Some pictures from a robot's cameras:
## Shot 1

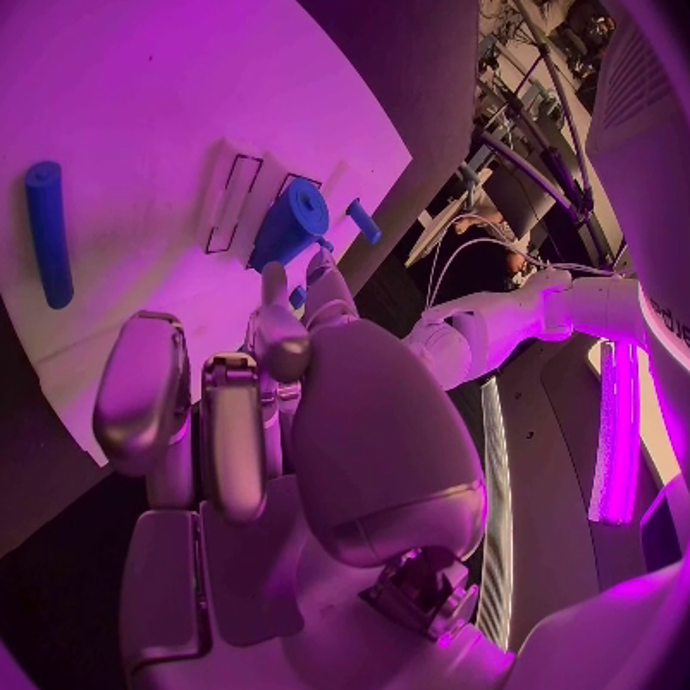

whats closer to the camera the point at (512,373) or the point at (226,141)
point at (226,141)

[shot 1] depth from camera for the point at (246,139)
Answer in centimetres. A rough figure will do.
10

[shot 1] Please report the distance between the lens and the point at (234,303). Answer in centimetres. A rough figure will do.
21

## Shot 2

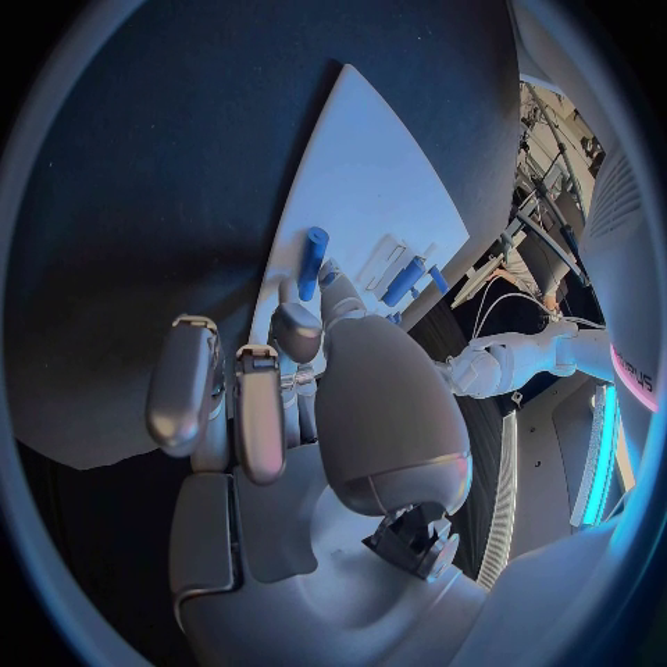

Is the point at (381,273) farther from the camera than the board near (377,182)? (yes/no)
yes

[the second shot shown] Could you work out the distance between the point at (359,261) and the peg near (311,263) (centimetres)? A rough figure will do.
7

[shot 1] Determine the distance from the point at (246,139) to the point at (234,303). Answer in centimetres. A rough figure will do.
14

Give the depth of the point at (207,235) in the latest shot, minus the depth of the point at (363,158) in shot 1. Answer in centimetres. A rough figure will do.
-11

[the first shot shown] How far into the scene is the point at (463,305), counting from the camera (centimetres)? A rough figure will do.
35

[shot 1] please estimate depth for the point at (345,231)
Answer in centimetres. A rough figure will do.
29

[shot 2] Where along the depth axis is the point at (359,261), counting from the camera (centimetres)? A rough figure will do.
18

